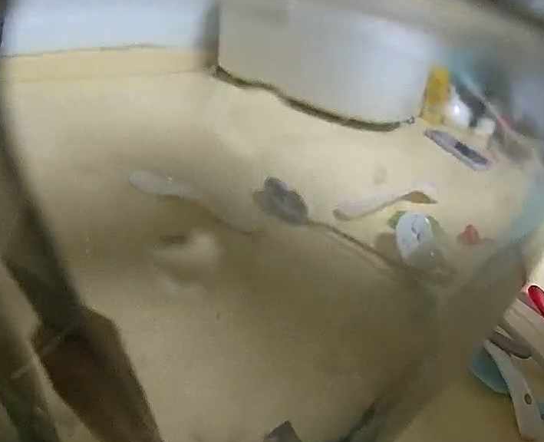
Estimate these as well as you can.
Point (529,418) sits 8.0in from the camera.
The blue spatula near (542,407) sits 8.4in from the camera.
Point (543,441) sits 7.6in from the camera.
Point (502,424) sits 7.8in from the camera.
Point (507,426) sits 7.8in from the camera.
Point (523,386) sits 8.8in from the camera.
